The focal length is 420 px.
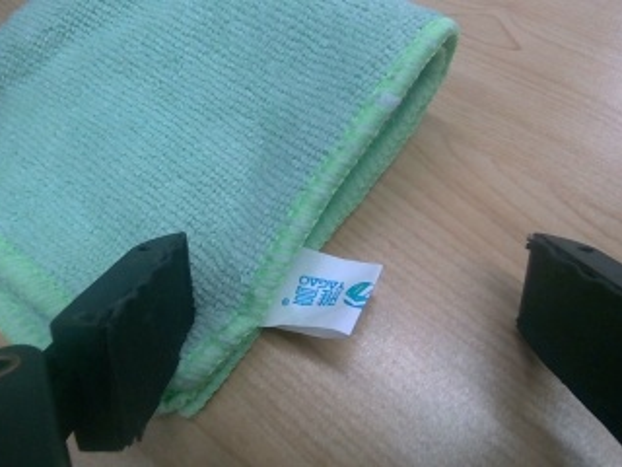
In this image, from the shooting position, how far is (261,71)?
0.329 feet

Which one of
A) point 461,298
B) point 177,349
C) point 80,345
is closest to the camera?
point 80,345

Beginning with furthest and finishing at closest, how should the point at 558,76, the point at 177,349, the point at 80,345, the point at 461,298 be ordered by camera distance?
the point at 558,76 → the point at 461,298 → the point at 177,349 → the point at 80,345

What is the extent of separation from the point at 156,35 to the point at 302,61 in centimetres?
4.5

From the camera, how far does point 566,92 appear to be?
0.133 m

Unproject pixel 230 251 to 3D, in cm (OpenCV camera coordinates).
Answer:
(-1.7, 0.4, 9.0)

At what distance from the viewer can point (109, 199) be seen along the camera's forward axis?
4.00 inches

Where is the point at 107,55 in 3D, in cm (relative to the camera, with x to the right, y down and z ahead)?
(-5.6, -4.9, 11.7)

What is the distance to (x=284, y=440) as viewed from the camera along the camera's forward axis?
3.58 inches

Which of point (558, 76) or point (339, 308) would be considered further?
point (558, 76)

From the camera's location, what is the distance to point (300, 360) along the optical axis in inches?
3.87

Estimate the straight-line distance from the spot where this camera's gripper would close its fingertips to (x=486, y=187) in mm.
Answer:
43

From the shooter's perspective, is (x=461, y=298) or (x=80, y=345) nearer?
(x=80, y=345)

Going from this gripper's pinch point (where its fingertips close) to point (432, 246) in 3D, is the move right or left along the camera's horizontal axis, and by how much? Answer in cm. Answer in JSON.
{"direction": "right", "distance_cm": 2.1}

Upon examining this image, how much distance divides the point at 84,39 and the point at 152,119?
0.040 meters

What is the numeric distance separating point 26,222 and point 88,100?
3.6 centimetres

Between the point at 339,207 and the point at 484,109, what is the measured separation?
0.065 m

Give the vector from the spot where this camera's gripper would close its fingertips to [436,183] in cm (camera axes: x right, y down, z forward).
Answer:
(2.4, -2.1, 0.7)

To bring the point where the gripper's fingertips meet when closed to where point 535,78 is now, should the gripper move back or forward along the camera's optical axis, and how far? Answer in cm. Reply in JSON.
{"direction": "forward", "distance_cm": 2.5}

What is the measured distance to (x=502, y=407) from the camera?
0.092 metres

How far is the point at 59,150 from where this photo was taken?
11.0 centimetres

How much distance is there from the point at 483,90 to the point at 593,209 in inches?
1.98

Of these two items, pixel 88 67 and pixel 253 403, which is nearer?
pixel 253 403

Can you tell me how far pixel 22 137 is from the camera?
11.6 cm

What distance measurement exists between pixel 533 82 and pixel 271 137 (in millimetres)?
95

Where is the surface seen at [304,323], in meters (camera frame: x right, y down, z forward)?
(-0.001, 0.019, 0.088)

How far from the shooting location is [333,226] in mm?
105
